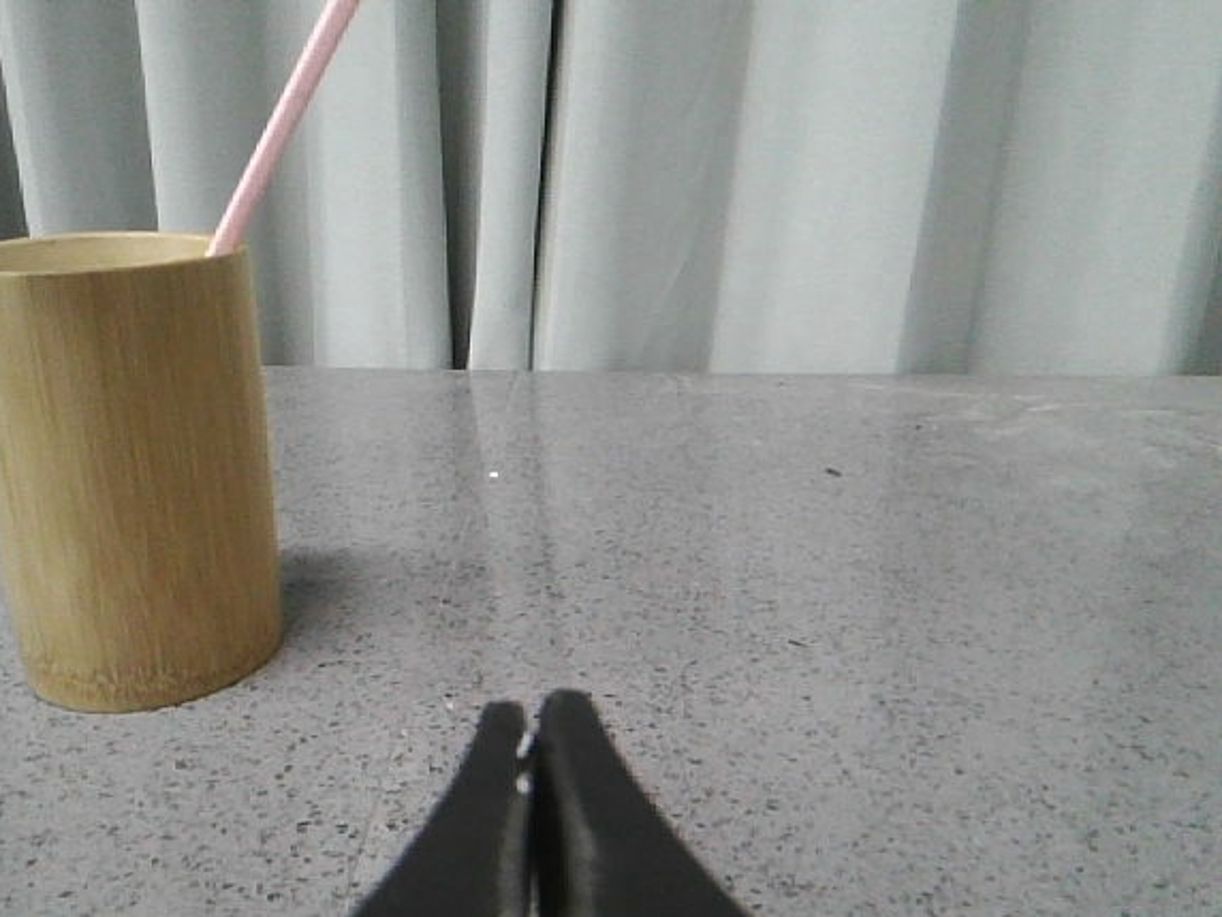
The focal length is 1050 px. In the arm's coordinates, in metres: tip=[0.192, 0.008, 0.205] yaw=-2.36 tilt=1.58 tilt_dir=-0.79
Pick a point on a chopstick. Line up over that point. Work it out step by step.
Chopstick: at (285, 120)
Spot straight below the gripper: below the picture
Offset right in the picture ~ -0.071 m
Offset up in the picture ~ 0.222 m
Picture right, in the arm's axes = (cos(yaw), sin(yaw)) = (cos(-2.36), sin(-2.36)) = (-0.710, -0.704)
Picture up, in the arm's axes = (-sin(yaw), cos(yaw)) = (0.704, -0.710)
Move = offset right * picture right + offset up * picture up = -0.071 * (-0.710, -0.704) + 0.222 * (0.704, -0.710) = (0.207, -0.108) m
Goal = tip + move = (0.192, 0.008) + (0.207, -0.108) = (0.399, -0.100) m
Distance to move = sqrt(0.207**2 + (-0.108)**2) = 0.233 m
Lined up to begin with (within 0.02 m)? 0.233 >= 0.02, so no
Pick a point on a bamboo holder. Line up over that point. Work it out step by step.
Bamboo holder: at (120, 467)
Spot straight below the gripper: below the picture
Offset right in the picture ~ -0.116 m
Offset up in the picture ~ 0.167 m
Picture right, in the arm's axes = (cos(yaw), sin(yaw)) = (cos(-2.36), sin(-2.36)) = (-0.710, -0.704)
Picture up, in the arm's axes = (-sin(yaw), cos(yaw)) = (0.704, -0.710)
Move = offset right * picture right + offset up * picture up = -0.116 * (-0.710, -0.704) + 0.167 * (0.704, -0.710) = (0.200, -0.037) m
Goal = tip + move = (0.192, 0.008) + (0.200, -0.037) = (0.392, -0.029) m
Distance to move = sqrt(0.200**2 + (-0.037)**2) = 0.203 m
Lined up to begin with (within 0.02 m)? 0.203 >= 0.02, so no
